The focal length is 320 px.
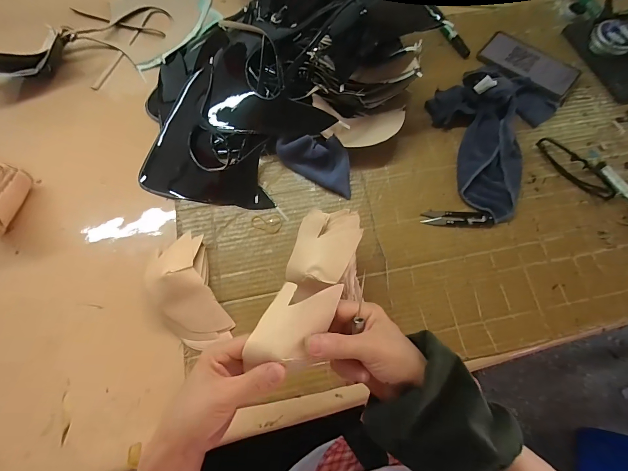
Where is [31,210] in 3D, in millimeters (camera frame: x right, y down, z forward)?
(-433, -39, 490)

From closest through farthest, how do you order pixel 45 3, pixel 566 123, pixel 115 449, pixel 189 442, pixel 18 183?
pixel 189 442 < pixel 115 449 < pixel 18 183 < pixel 566 123 < pixel 45 3

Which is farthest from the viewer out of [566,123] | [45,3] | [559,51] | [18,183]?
[45,3]

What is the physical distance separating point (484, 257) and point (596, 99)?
37.3 centimetres

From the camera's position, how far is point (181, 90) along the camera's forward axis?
503mm

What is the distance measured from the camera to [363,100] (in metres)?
0.486

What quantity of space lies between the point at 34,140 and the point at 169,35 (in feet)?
0.983

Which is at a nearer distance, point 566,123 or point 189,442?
point 189,442

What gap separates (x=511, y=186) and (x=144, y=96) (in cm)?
63.2

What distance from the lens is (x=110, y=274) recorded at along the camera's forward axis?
449mm

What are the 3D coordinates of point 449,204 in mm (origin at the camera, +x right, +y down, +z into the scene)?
(211, -49, 497)

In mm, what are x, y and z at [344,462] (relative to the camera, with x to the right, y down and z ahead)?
(36, 268, 378)

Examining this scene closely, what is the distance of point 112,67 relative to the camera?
578 millimetres

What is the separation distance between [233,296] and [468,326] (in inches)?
12.76

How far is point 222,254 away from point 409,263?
274mm

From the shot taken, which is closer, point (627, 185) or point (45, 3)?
point (627, 185)

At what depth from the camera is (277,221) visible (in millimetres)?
484

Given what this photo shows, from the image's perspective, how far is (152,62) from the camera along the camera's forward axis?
57.7 centimetres

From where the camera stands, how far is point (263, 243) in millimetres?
474

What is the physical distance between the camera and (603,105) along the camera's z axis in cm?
55.2

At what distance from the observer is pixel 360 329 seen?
0.295 meters

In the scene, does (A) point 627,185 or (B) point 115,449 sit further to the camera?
(A) point 627,185

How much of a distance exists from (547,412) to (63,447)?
1.369 meters
